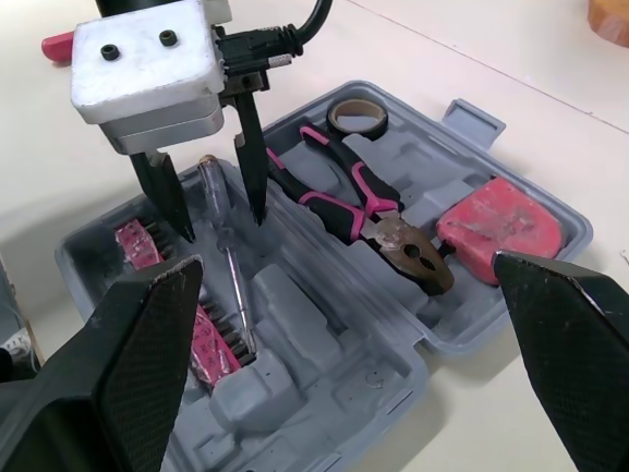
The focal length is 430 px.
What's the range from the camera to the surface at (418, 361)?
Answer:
198 mm
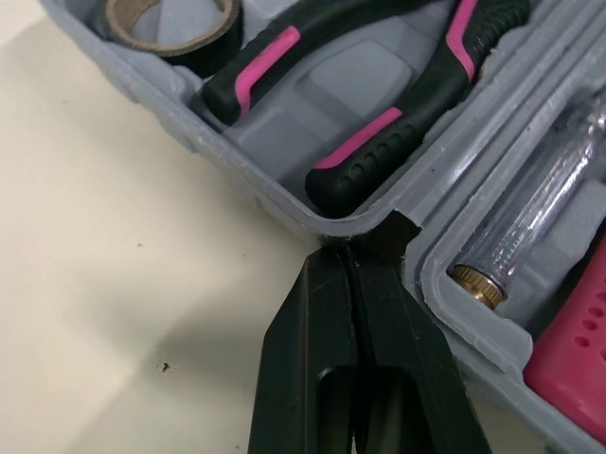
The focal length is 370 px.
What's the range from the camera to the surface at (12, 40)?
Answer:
110 mm
